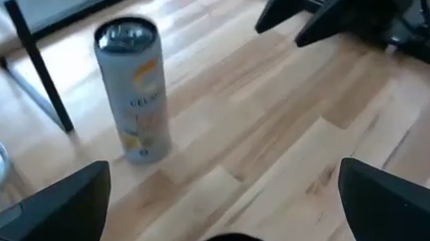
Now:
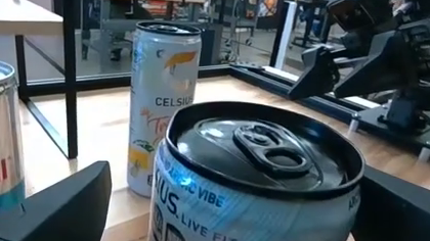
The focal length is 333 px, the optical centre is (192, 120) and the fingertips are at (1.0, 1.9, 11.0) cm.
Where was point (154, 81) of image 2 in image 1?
[123, 89]
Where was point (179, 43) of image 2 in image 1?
[138, 58]
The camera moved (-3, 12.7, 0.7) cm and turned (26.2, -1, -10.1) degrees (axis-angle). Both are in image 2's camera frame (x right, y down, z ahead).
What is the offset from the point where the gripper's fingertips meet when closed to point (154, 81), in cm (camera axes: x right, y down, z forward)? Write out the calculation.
Same point in image 1: (123, 89)
Lens distortion: small
Corrected for the turn = (123, 89) rotated by (-26.2, 1, 10.1) degrees = (118, 234)
Disparity in y = 234 − 81 = 153 px
Pixels from centre = 234 − 120 = 114 px
Depth = (focal length × move down − pixels from centre × move ahead) ÷ disparity = (333 × 12.7 − 114 × 0.7) ÷ 153 = (4229.1 − 79.8) ÷ 153 = 4149.3 ÷ 153 = 27.1 cm
Right of the camera = (x − centre x) × depth ÷ focal length = (154 − 192) × 27.1 ÷ 333 = -3.1 cm
Down from the camera = (y − centre y) × depth ÷ focal length = (81 − 120) × 27.1 ÷ 333 = -3.2 cm
From the fingertips = (right, down, depth) − fingertips = (-3.1, -3.2, 27.1) − (1.0, 1.9, 11.0) = (-4.1, -5.1, 16.1) cm
Between the fingers? no
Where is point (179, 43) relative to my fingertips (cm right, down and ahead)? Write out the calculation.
Same point in image 1: (138, 58)
Lens distortion: small
Corrected for the turn = (138, 58) rotated by (-26.2, 1, 10.1) degrees = (141, 204)
Disparity in y = 204 − 43 = 161 px
Pixels from centre = 204 − 120 = 84 px
Depth = (focal length × move down − pixels from centre × move ahead) ÷ disparity = (333 × 12.7 − 84 × 0.7) ÷ 161 = (4229.1 − 58.8) ÷ 161 = 4170.3 ÷ 161 = 25.9 cm
Right of the camera = (x − centre x) × depth ÷ focal length = (179 − 192) × 25.9 ÷ 333 = -1.0 cm
Down from the camera = (y − centre y) × depth ÷ focal length = (43 − 120) × 25.9 ÷ 333 = -6.0 cm
From the fingertips = (right, down, depth) − fingertips = (-1.0, -6.0, 25.9) − (1.0, 1.9, 11.0) = (-2.0, -7.9, 14.9) cm
Between the fingers? no
